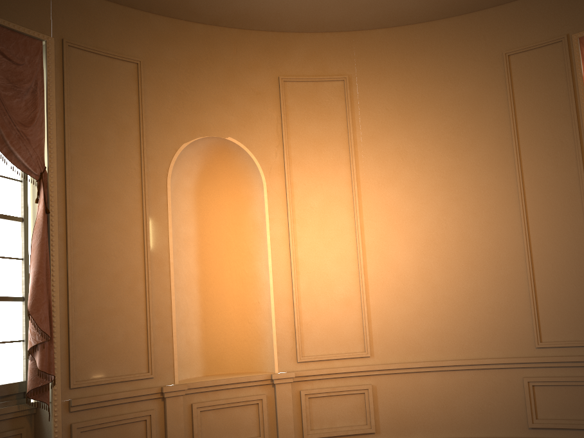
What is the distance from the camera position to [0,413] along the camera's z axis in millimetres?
4111

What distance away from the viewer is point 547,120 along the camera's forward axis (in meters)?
5.27

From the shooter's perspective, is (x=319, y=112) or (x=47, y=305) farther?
(x=319, y=112)

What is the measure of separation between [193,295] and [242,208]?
998 millimetres

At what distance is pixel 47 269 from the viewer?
4.34 m

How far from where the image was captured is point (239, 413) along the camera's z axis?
509 cm

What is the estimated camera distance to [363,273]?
551cm

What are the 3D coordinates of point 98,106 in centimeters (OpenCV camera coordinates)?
(-163, -95, 494)

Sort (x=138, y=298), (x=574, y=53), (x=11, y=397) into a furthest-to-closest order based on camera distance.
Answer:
(x=574, y=53) > (x=138, y=298) > (x=11, y=397)

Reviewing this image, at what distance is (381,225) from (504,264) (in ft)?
3.97

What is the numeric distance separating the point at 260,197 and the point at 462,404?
276 cm

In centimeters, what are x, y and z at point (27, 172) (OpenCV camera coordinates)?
(-201, -35, 444)

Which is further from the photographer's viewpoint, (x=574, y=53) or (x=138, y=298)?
(x=574, y=53)

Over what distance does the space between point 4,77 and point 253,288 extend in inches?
109

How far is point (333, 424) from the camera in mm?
5268

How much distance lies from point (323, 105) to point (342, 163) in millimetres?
623

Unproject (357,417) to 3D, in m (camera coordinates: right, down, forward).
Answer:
(0.62, 1.88, 5.29)

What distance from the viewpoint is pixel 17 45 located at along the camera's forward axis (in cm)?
454

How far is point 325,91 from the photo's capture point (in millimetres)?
5839

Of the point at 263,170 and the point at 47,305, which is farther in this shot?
the point at 263,170

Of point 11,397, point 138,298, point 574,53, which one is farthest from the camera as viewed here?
point 574,53

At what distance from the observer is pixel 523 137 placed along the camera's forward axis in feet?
17.5

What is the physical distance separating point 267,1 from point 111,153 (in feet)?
6.47
